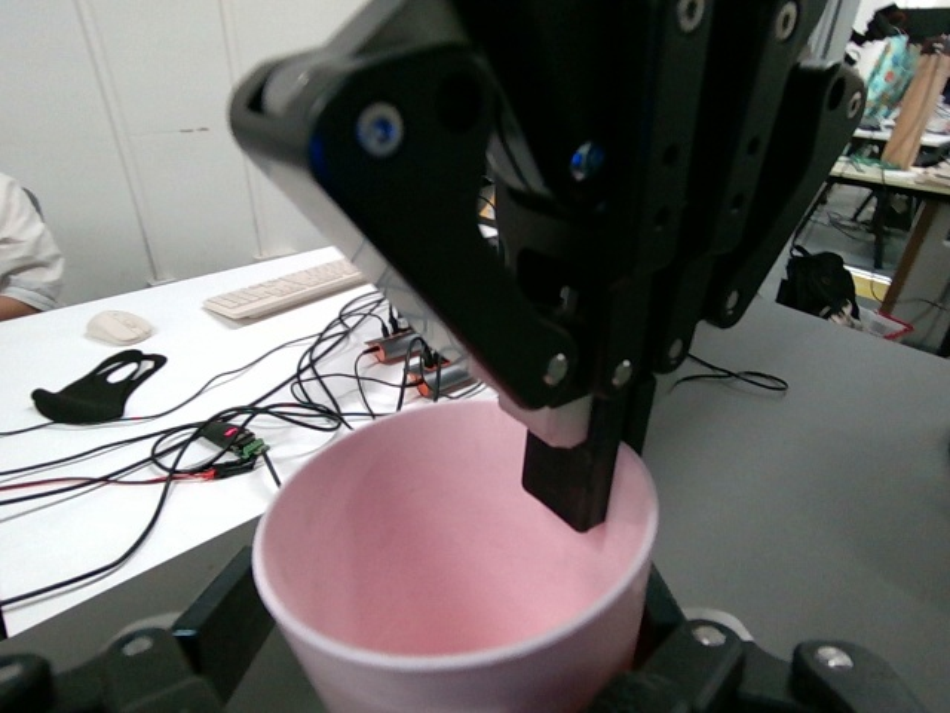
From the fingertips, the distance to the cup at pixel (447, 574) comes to 0.01 meters.
